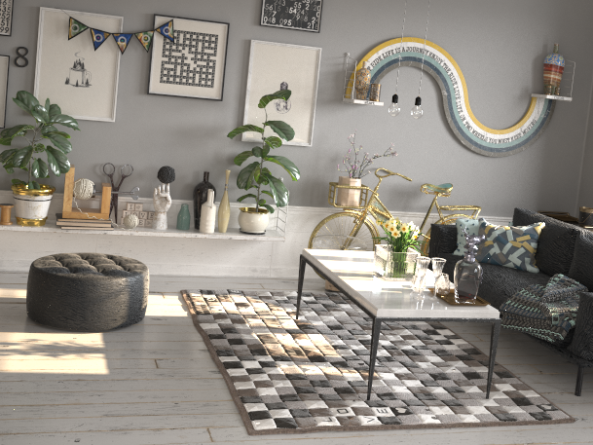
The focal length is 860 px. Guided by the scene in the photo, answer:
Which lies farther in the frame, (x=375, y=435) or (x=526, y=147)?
(x=526, y=147)

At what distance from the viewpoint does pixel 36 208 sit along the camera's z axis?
625 cm

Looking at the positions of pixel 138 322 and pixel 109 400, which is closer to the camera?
pixel 109 400

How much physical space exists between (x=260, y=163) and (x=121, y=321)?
186cm

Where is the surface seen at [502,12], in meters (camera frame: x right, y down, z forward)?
(1.78, -1.81, 7.23)

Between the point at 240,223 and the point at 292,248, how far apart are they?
1.94ft

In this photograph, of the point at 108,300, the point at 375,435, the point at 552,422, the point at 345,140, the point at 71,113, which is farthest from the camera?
the point at 345,140

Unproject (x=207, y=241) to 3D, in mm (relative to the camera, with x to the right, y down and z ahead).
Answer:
(-700, 150, 6936)

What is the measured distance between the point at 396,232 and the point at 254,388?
1231 millimetres

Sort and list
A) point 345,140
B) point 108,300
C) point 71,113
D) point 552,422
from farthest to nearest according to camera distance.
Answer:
point 345,140, point 71,113, point 108,300, point 552,422

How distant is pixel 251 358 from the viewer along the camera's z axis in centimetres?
500

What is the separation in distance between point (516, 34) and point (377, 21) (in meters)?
1.30

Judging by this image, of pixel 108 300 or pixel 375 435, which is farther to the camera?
pixel 108 300

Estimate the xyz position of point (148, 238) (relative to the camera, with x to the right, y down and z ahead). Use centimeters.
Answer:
(-114, 12, 681)

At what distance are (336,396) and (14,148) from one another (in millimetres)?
3282

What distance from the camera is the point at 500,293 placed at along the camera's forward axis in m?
5.75

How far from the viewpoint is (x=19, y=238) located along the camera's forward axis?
21.5 feet

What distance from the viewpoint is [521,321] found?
534cm

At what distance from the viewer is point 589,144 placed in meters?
7.60

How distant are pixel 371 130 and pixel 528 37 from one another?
1.66 metres

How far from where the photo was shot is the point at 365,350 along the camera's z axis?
537 centimetres

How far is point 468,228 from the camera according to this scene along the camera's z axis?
6675 mm

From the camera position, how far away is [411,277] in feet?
16.8
